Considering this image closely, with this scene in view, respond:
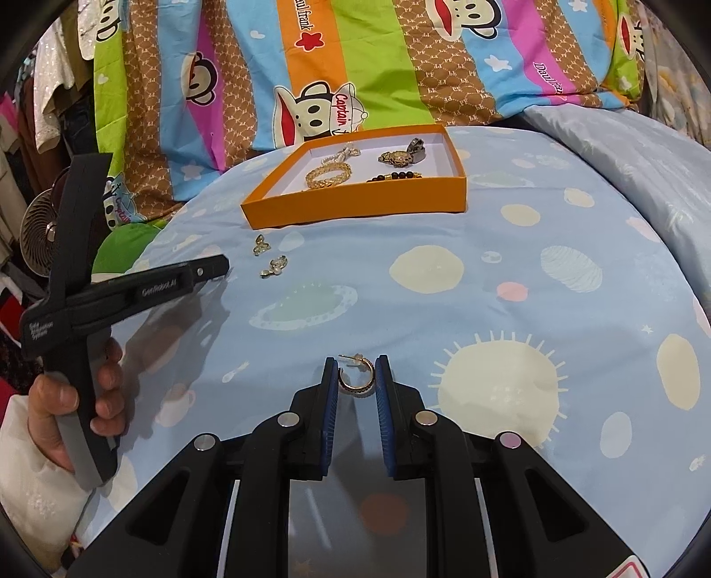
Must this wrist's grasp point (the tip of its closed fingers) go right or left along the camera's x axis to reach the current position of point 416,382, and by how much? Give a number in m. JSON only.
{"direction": "right", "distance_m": 0.027}

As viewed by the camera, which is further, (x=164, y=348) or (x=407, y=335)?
(x=164, y=348)

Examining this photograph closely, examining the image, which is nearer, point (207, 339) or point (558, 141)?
point (207, 339)

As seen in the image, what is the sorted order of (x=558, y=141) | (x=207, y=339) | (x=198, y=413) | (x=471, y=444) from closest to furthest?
(x=471, y=444), (x=198, y=413), (x=207, y=339), (x=558, y=141)

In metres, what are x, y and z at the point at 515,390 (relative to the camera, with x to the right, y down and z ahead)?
(0.074, 0.043, 0.109)

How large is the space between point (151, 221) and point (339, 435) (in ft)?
2.384

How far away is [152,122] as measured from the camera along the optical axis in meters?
0.419

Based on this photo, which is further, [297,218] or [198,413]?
[297,218]

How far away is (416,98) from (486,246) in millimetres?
484

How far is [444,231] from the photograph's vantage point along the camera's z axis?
19.7cm

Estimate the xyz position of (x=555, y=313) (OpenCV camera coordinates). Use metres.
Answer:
(0.114, 0.008, 0.128)

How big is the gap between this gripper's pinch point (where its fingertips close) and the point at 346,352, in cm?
2.1

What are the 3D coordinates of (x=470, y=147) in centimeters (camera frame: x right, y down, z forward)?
(15.3, -20.5, 31.0)

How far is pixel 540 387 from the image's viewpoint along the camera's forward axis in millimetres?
105

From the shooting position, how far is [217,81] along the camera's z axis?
52.2cm

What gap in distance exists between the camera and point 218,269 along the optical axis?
0.208 m

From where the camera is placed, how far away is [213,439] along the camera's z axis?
6.1cm

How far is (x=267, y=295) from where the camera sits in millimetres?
195

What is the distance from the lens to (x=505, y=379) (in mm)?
114

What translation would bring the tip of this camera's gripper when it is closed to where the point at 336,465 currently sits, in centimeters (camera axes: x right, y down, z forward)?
(-1.1, 3.8, -2.2)

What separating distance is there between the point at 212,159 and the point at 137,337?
0.606 metres

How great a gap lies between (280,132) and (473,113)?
423 millimetres

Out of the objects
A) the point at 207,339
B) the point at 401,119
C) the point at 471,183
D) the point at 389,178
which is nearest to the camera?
the point at 207,339

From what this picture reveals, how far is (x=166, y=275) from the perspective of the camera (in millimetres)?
127

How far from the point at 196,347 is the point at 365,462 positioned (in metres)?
0.145

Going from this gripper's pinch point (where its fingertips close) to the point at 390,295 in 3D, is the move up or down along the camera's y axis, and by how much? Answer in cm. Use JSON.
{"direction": "up", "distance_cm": 3.9}

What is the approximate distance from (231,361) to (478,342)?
0.483ft
